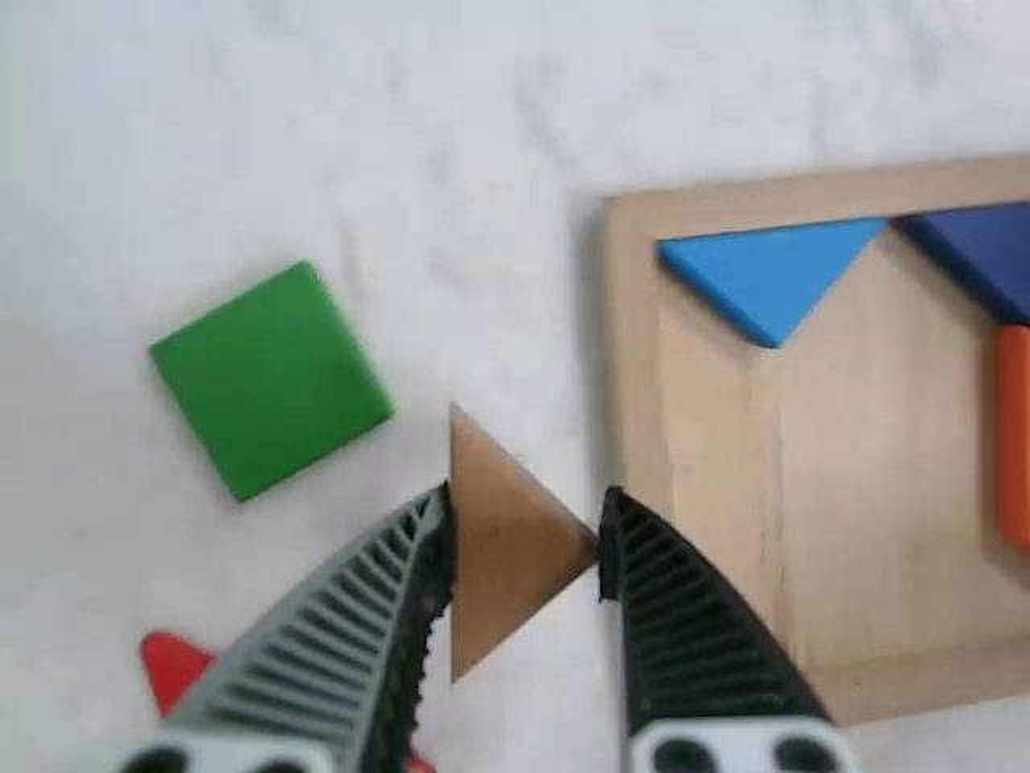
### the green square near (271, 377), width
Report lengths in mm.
In reality, the green square near (271, 377) is 37 millimeters wide.

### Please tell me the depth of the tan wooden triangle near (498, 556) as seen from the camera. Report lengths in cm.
The range from the camera to the tan wooden triangle near (498, 556) is 11 centimeters.

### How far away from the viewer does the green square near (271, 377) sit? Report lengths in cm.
Relative to the camera, the green square near (271, 377) sits at a depth of 14 centimeters.

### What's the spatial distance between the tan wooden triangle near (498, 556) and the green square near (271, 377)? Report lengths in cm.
The actual distance between the tan wooden triangle near (498, 556) and the green square near (271, 377) is close to 6 centimeters.

